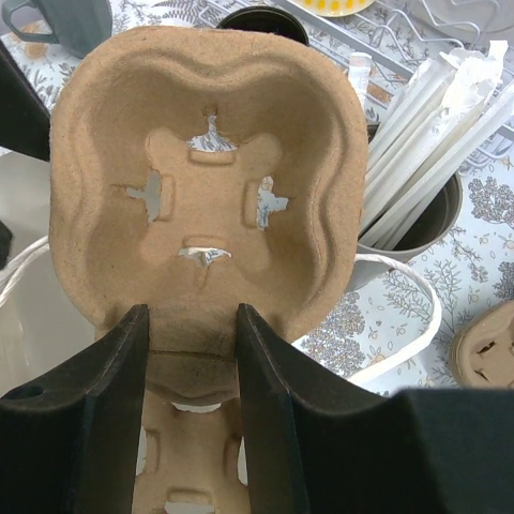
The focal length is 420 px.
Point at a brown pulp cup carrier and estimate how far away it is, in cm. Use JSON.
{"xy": [144, 93], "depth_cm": 14.9}
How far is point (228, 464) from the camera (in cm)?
18.5
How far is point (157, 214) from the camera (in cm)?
18.0
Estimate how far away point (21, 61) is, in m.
0.542
